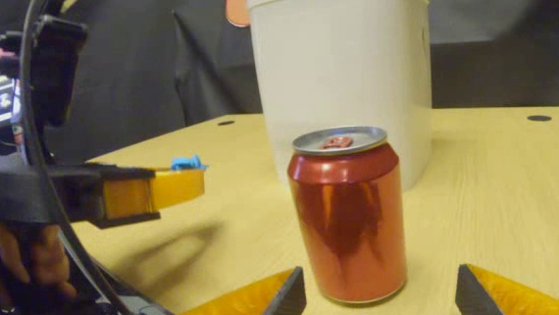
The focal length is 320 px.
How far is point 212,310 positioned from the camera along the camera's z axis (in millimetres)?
111

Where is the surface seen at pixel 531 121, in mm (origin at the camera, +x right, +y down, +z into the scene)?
(496, -78, 470)

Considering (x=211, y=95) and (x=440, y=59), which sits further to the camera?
(x=211, y=95)

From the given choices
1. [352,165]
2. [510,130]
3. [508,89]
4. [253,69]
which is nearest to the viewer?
[352,165]

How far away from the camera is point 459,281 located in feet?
0.396

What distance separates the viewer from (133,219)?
0.212 meters

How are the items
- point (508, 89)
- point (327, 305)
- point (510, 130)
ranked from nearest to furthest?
point (327, 305), point (510, 130), point (508, 89)

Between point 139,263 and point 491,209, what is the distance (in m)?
0.336

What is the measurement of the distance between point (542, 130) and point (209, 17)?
1.179 m

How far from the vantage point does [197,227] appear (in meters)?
0.325

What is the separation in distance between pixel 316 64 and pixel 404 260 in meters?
0.243

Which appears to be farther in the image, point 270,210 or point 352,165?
point 270,210

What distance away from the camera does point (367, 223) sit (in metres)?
0.145

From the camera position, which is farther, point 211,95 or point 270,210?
point 211,95

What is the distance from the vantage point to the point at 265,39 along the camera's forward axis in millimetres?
349

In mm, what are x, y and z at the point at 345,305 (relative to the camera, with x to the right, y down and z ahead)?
(34, 105, 172)

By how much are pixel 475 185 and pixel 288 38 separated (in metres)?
0.280

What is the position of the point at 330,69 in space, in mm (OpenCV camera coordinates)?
(51, -105, 313)

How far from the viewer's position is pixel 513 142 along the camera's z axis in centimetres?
38.4

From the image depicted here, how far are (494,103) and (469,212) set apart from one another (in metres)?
0.572

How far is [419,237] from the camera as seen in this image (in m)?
0.228

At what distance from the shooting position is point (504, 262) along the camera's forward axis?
16.2cm

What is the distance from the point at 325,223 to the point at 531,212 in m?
0.202
